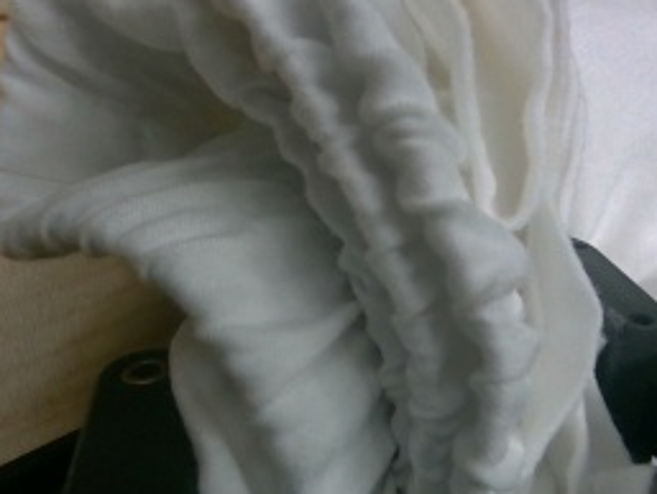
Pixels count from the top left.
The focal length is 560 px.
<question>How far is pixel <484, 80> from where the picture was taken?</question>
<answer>6.3 centimetres</answer>
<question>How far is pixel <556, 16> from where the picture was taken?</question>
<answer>6.3 centimetres</answer>
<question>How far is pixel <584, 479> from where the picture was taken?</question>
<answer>6.1 centimetres</answer>
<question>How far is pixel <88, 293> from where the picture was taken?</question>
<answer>10.1 centimetres</answer>
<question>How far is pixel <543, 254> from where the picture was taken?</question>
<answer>6.3 centimetres</answer>
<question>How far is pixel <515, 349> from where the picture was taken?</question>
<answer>5.4 centimetres</answer>
